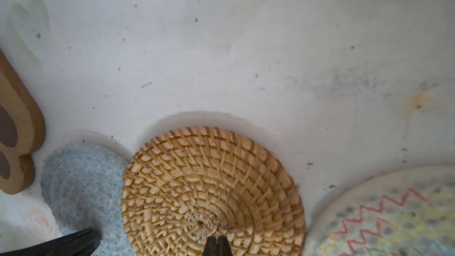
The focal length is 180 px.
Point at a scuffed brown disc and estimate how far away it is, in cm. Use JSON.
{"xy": [206, 184], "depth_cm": 10.0}
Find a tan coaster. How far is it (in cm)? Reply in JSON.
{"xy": [2, 117], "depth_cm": 13.6}
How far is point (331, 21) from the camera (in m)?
0.073
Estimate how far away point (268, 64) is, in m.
0.082
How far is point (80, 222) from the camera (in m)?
0.141
